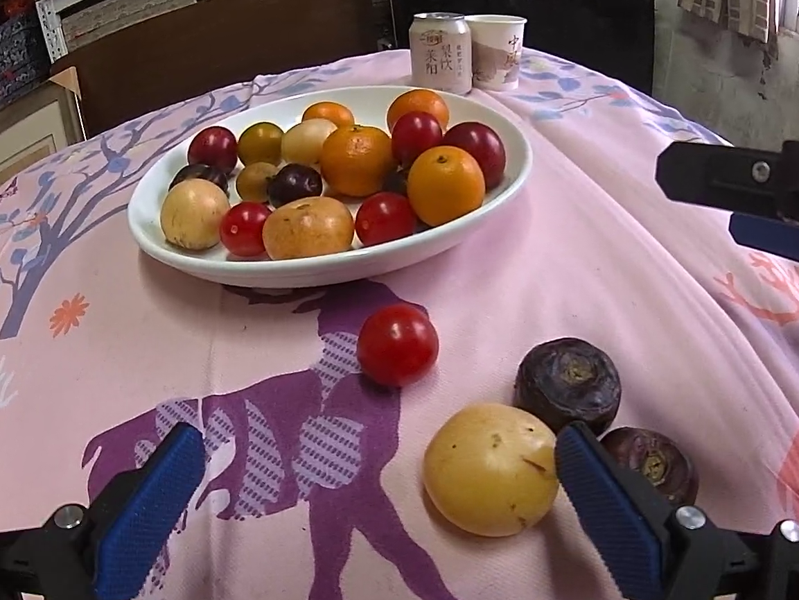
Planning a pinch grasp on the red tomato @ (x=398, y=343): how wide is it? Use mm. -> ~30 millimeters
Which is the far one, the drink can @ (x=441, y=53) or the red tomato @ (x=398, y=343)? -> The drink can
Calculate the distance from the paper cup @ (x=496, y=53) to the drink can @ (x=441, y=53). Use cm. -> ~6.9 centimeters
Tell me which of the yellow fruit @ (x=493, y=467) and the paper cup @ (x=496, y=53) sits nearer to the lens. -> The yellow fruit
